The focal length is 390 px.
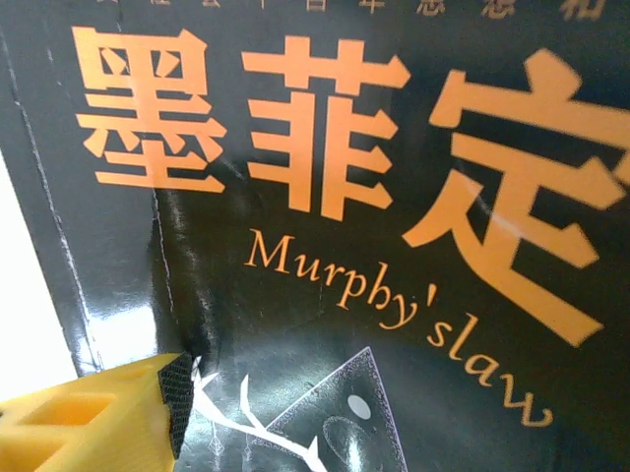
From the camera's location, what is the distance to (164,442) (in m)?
0.08

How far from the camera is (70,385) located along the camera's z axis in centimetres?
7.3

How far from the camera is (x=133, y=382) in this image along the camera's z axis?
75mm

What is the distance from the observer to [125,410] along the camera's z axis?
65 mm

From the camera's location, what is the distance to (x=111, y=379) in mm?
76

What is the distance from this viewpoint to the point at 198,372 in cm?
10.5

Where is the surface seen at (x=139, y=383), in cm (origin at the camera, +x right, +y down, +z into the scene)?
(-3.3, 2.8, 7.4)

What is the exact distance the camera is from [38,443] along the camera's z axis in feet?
0.19

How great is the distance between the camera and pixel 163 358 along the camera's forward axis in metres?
0.09

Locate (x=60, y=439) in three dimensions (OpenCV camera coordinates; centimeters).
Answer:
(-3.8, 3.1, 5.8)

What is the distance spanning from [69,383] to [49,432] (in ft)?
0.05

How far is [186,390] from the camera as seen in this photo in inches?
3.58

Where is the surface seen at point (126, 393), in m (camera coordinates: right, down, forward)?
(-0.034, 0.029, 0.070)
